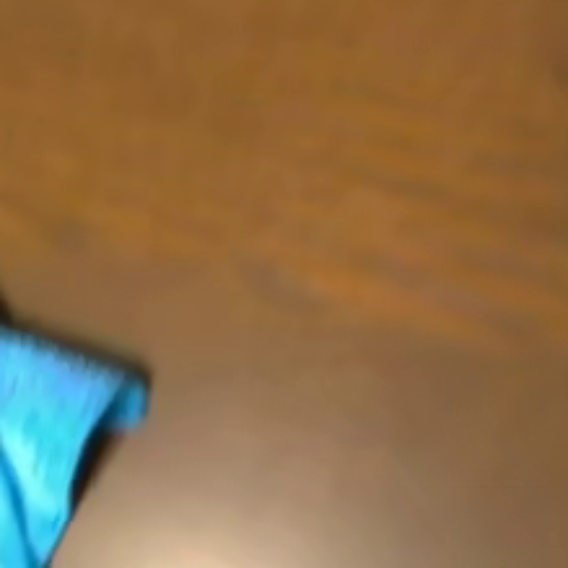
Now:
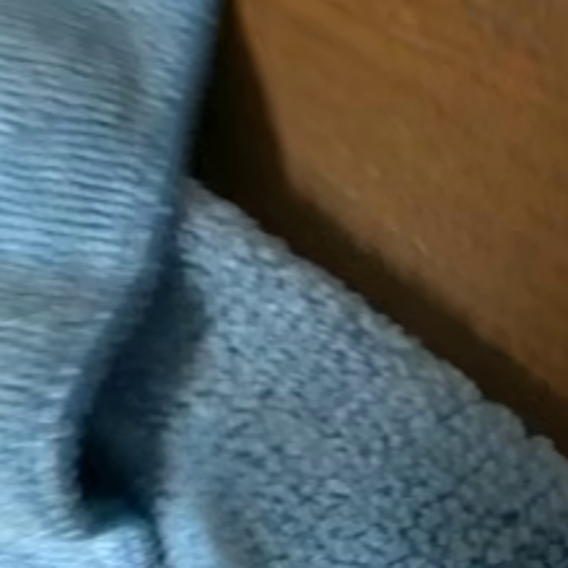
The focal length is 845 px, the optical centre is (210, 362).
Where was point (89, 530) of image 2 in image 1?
out of view
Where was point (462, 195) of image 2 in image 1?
[71, 302]
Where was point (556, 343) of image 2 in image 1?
[113, 339]
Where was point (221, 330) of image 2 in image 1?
out of view
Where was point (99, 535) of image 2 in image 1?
out of view
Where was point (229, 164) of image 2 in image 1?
out of view
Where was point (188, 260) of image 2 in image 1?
out of view
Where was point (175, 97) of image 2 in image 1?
out of view
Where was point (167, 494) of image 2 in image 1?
out of view
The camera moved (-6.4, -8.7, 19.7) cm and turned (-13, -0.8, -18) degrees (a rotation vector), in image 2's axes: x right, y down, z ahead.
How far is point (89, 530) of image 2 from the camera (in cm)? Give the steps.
Match in image 1: out of view, so can't triangulate
Depth by eye ≈ 11.7 cm
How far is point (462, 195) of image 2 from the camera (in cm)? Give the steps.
Match in image 1: (71, 302)
Lens distortion: small
With the camera's turn undone = (71, 302) rotated by (13, 0.8, 18) degrees = (134, 65)
Disparity in x = 134 − 462 = -328 px
Pixels from centre = 134 − 210 = -76 px
Depth = (focal length × move right − pixels from centre × move ahead) / disparity = (845 × (-6.4) − (-76) × 19.7) / (-328) = (-5408 − (-1497.2)) / (-328) = -3910.8 / (-328) = 11.9 cm
